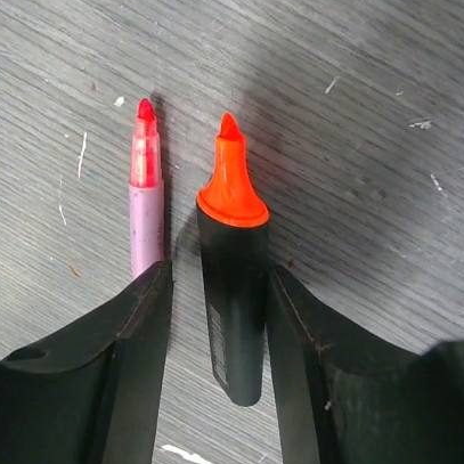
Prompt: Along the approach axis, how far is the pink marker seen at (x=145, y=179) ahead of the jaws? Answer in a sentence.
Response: The remaining forward travel before the fingers are even with the pink marker seen at (x=145, y=179) is 1.6 cm.

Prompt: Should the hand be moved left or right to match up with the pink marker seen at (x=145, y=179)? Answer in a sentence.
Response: With the gripper as reference, the pink marker seen at (x=145, y=179) sits to the left.

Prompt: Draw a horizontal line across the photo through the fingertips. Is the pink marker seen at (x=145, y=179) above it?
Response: Yes.

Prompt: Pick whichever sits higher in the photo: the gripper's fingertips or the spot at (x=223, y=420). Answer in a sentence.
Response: In the photo, the gripper's fingertips appear higher than the spot at (x=223, y=420).

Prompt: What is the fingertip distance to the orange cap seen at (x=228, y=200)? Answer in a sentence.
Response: Distance from the claw tips to the orange cap seen at (x=228, y=200) is estimated at 3.8 cm.

